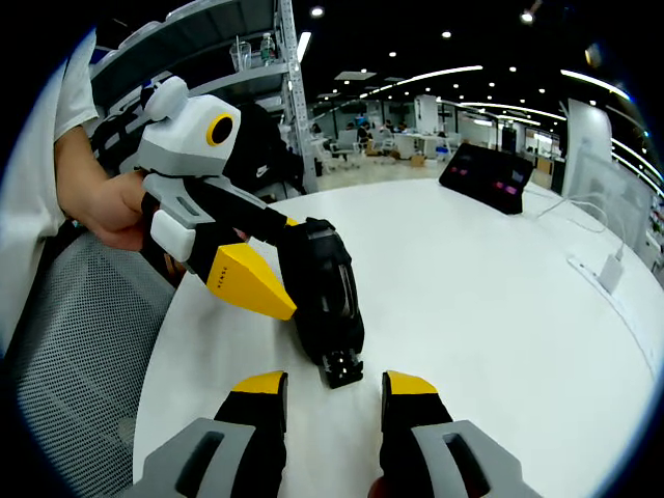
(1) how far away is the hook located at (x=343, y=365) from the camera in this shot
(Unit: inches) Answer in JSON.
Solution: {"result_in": 5.5}
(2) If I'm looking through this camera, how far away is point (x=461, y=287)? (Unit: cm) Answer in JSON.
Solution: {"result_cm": 20.7}
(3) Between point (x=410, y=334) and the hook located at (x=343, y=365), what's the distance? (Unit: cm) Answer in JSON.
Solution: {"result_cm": 6.7}
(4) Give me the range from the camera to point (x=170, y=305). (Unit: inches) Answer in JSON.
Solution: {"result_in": 9.2}
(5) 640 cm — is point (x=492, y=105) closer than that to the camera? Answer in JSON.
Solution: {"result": true}
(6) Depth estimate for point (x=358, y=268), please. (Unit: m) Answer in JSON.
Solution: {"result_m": 0.260}
